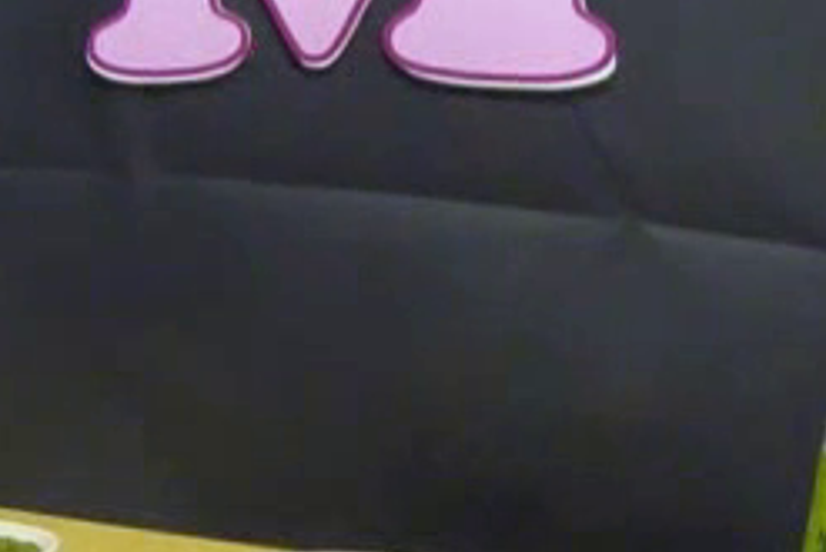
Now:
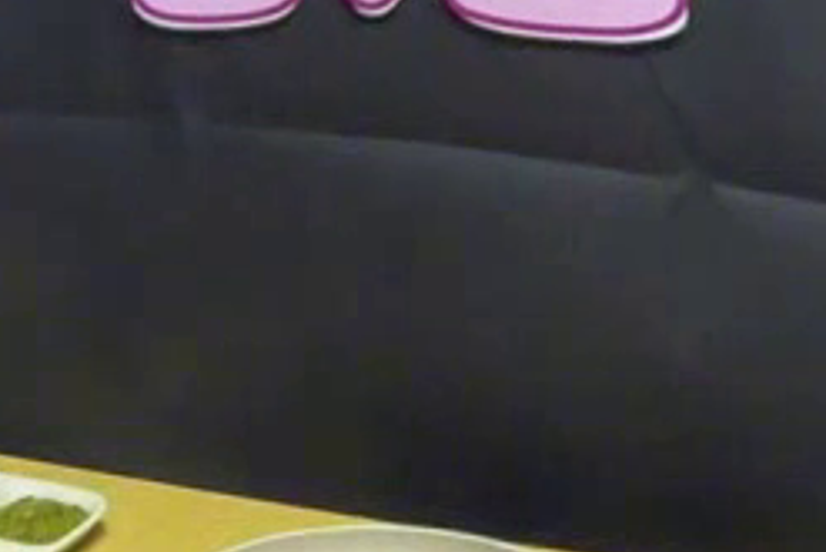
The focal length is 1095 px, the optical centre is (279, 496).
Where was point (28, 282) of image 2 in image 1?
out of view
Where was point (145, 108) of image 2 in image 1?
[97, 160]
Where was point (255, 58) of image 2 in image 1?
[203, 111]
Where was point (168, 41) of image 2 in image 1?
[121, 95]
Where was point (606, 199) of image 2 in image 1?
[540, 239]
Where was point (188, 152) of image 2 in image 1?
[138, 200]
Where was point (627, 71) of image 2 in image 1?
[558, 118]
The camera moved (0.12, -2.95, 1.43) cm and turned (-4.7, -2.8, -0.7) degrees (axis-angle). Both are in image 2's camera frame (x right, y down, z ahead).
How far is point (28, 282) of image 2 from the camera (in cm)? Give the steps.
Match in image 1: out of view, so can't triangulate
Depth: about 69.7 cm
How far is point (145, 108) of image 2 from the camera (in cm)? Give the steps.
Match in image 1: (97, 160)
Lens distortion: too large to triangulate
Depth: about 63.1 cm
